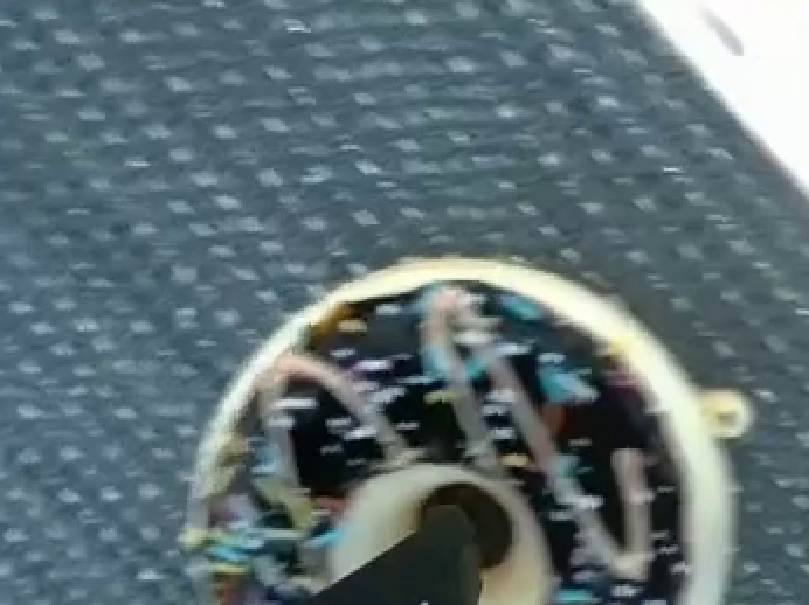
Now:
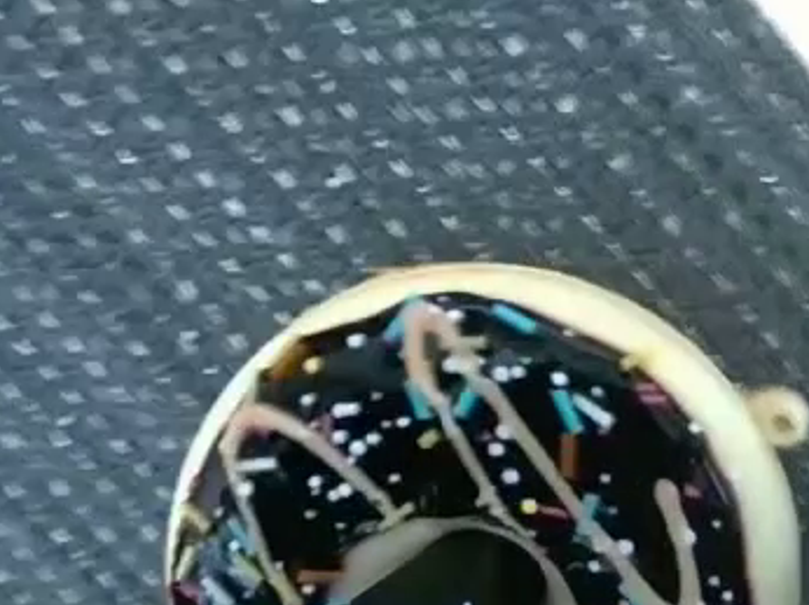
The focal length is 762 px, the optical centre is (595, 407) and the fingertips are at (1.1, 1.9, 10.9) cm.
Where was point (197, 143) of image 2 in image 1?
[195, 148]
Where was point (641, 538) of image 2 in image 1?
[608, 495]
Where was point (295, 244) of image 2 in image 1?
[280, 232]
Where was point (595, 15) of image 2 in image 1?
[523, 37]
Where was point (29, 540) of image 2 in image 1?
[42, 501]
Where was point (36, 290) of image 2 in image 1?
[54, 278]
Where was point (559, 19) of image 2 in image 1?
[497, 43]
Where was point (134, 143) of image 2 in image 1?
[141, 150]
